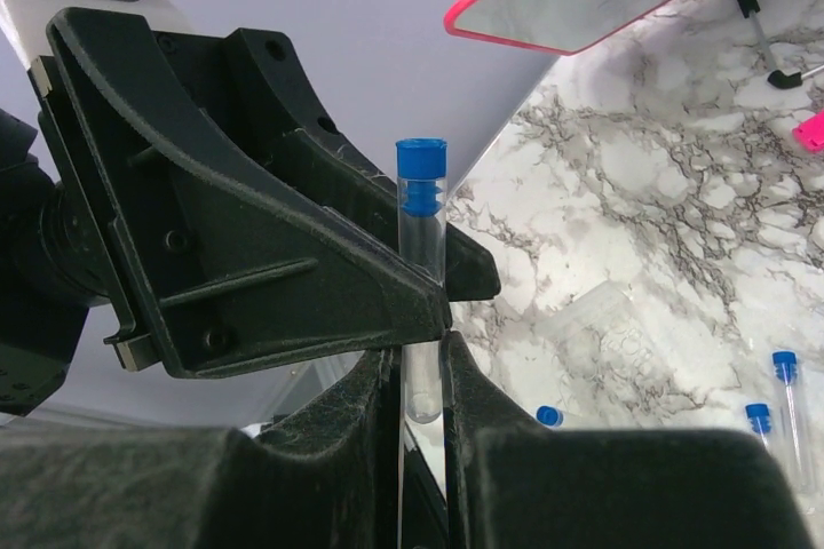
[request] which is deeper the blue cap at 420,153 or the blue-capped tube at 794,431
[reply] blue-capped tube
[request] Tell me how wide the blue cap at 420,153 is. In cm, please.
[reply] 1.2
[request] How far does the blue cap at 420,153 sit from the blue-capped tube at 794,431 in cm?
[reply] 31.0
